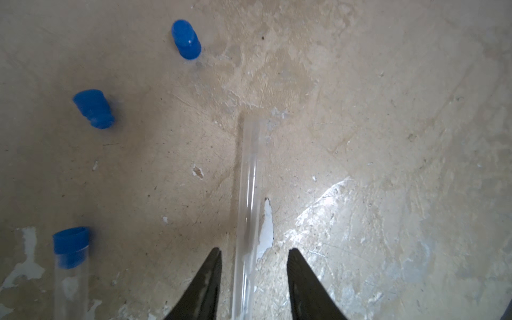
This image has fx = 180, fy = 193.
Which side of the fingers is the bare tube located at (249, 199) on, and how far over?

left by 0.004 m

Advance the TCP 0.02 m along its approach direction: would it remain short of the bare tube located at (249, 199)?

yes

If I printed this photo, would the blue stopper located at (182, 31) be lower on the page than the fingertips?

no

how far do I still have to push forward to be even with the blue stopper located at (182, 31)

approximately 0.072 m

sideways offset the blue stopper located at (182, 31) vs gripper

left by 0.046 m

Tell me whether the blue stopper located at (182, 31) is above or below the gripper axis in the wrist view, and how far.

up by 0.103 m

